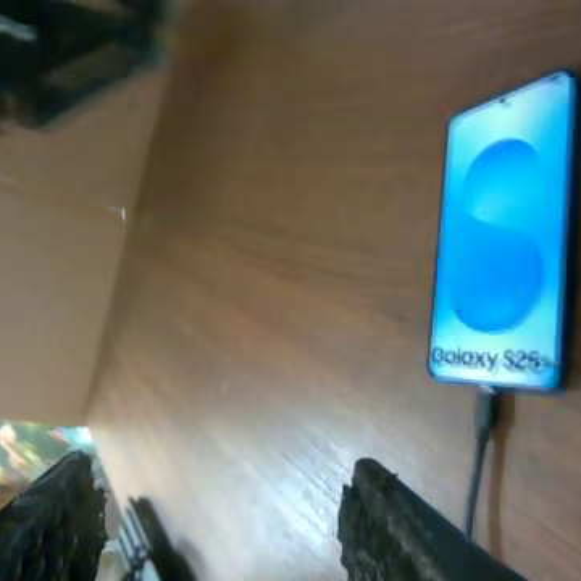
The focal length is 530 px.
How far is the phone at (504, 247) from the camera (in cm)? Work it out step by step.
Real size ≈ 15.8 cm
Endpoints: (495, 386), (516, 88)
Apparent size = √((516 - 495)² + (386 - 88)²) = 299 px
Distance = focal length × real size / apparent size = 530 × 15.8 / 299 = 28.0 cm
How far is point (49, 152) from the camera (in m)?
0.849
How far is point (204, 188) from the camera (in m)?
0.656
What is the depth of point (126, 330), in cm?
81.6
